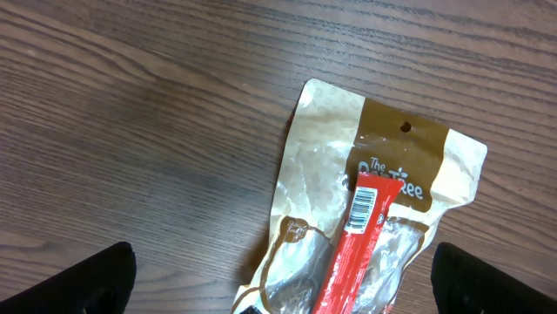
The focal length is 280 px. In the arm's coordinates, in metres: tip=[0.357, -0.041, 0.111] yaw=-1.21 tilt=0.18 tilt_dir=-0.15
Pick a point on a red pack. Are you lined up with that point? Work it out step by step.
Red pack: at (376, 192)
Where the gripper would land: (264, 155)
Gap right in the image: about 0.072 m
Gap up in the image: about -0.015 m
Image right, in the arm's axes = (cos(yaw), sin(yaw)) = (cos(-1.21), sin(-1.21)) = (0.353, -0.936)
Image up, in the arm's axes = (-sin(yaw), cos(yaw)) = (0.936, 0.353)
Move = gap right * image right + gap up * image up = 0.072 * (0.353, -0.936) + (-0.015) * (0.936, 0.353) = (0.011, -0.073) m
Target = tip + move = (0.357, -0.041) + (0.011, -0.073) = (0.368, -0.114) m
Distance to move = sqrt(0.011^2 + (-0.073)^2) = 0.074 m
Lined up (within 0.02 m)? 0.074 >= 0.02, so no
